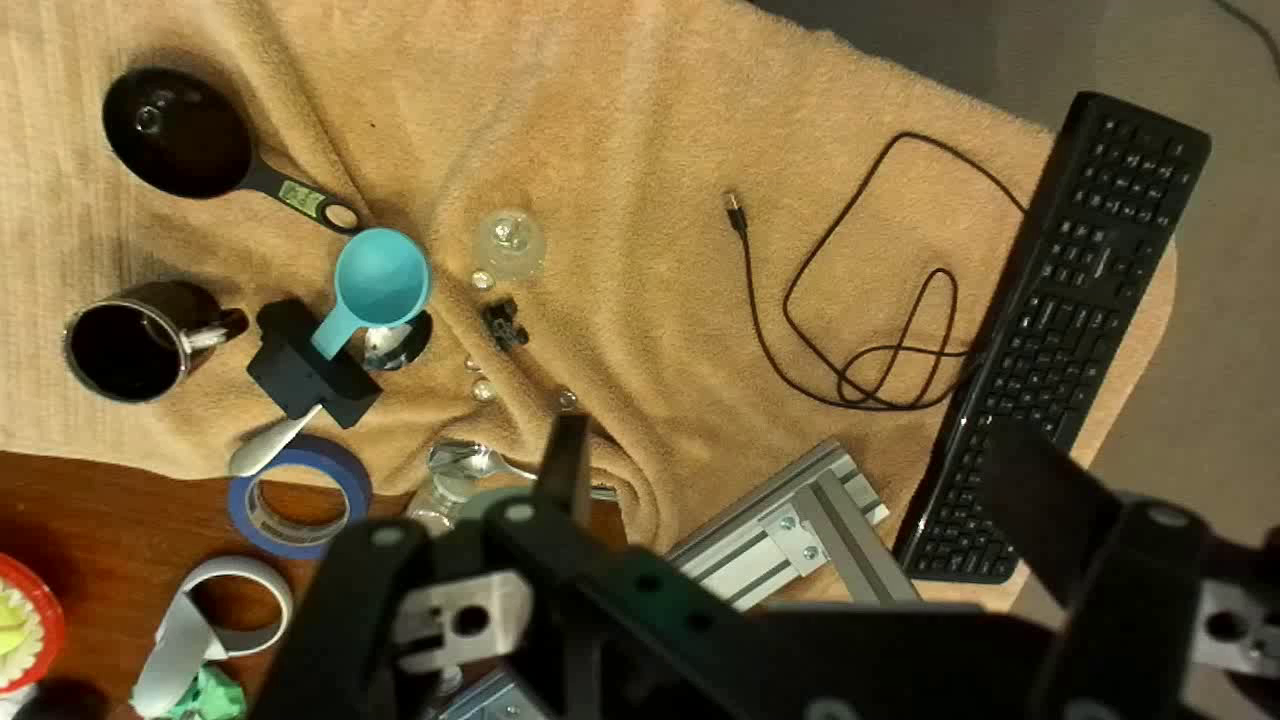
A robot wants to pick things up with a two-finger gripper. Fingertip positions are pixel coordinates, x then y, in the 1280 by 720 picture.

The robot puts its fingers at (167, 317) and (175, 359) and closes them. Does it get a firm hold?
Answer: No

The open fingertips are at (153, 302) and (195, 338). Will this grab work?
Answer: No

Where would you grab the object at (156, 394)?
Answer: [[101, 283], [210, 376]]

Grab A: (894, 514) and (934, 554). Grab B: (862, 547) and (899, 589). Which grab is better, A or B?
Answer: B

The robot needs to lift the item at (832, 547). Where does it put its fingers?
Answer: [[821, 598], [922, 549]]

